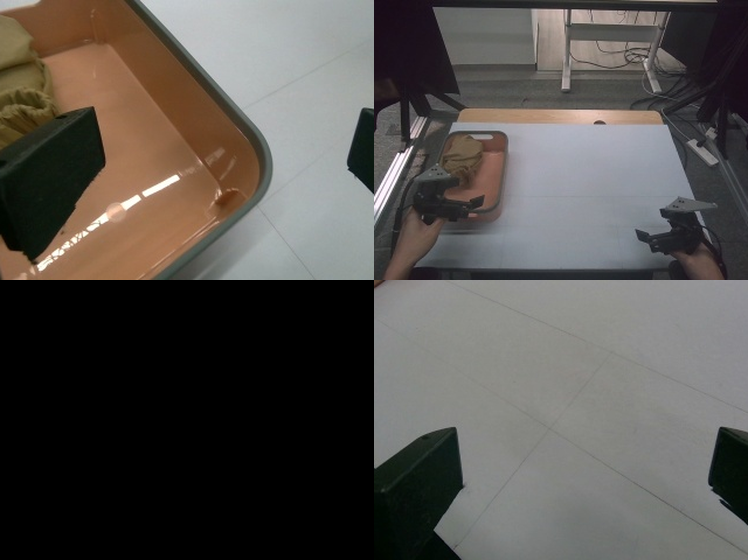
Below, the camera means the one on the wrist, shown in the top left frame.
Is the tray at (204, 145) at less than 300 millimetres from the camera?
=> Yes.
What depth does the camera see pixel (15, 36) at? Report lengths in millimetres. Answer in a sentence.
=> Along the camera's viewing axis, pixel (15, 36) is 204 millimetres out.
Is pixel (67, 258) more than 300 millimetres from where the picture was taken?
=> No.
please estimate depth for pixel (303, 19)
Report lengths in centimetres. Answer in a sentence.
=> Relative to the camera, pixel (303, 19) sits at a depth of 38.3 centimetres.
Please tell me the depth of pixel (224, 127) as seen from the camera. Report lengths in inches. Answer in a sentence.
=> The camera sees pixel (224, 127) at a depth of 7.3 inches.
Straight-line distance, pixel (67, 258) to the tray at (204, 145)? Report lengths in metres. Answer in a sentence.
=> Measured point to point, pixel (67, 258) and the tray at (204, 145) are 0.136 metres apart.
